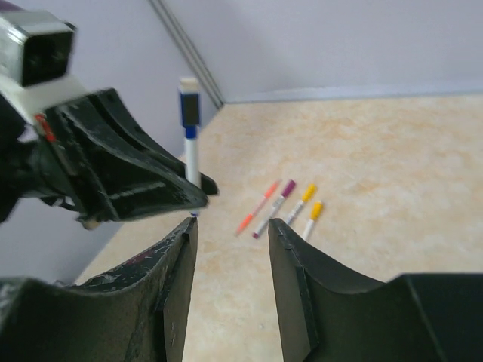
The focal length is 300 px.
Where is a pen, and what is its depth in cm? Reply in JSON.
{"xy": [290, 185], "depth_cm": 59.0}
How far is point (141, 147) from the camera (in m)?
0.232
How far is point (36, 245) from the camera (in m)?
0.721
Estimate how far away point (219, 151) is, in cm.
81.6
